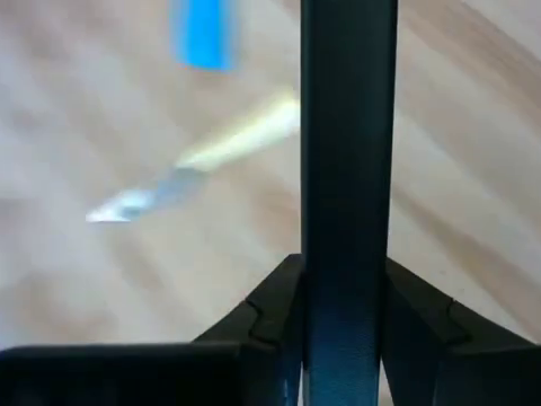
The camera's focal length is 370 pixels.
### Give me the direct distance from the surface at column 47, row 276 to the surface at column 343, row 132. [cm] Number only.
36.8

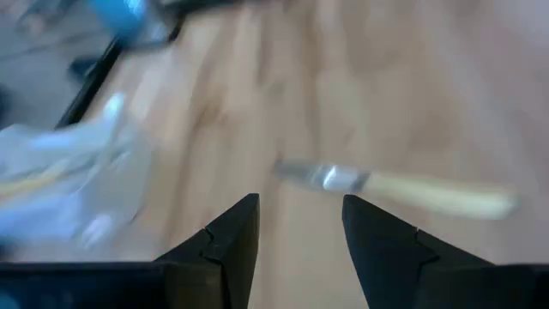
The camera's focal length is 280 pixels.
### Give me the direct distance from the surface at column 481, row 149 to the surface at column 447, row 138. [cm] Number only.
3.0

